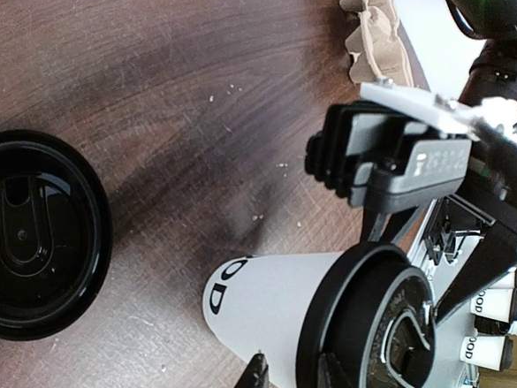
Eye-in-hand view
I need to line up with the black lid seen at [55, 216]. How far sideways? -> Maybe 11.3 centimeters to the left.
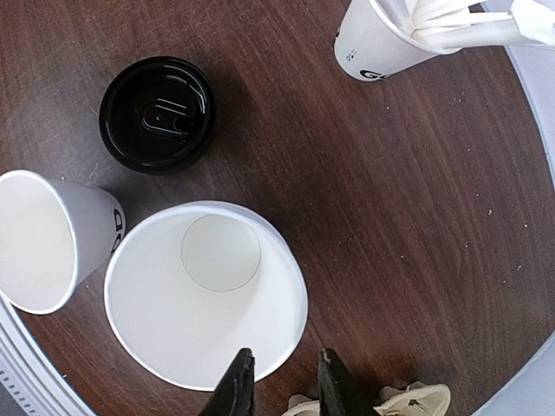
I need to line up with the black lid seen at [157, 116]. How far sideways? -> Maybe 9.8 centimeters to the left.
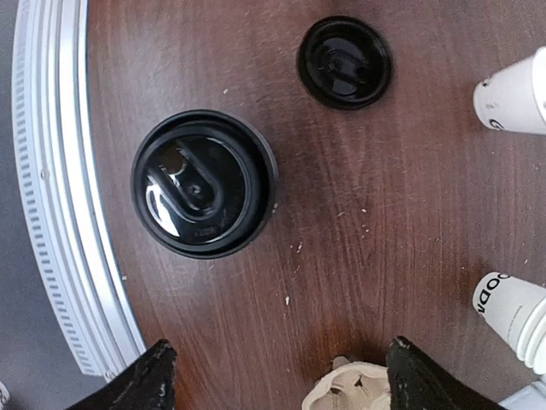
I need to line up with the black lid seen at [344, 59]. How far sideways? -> Maybe 6.1 centimeters to the right.
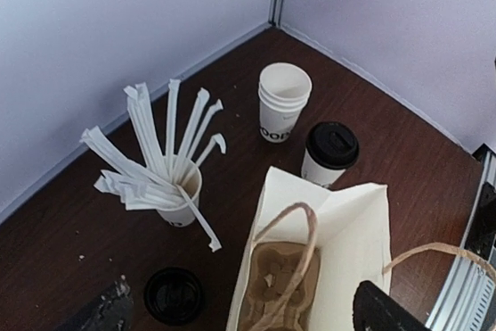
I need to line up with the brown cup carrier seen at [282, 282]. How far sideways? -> Maybe 6.1 centimeters to the right.
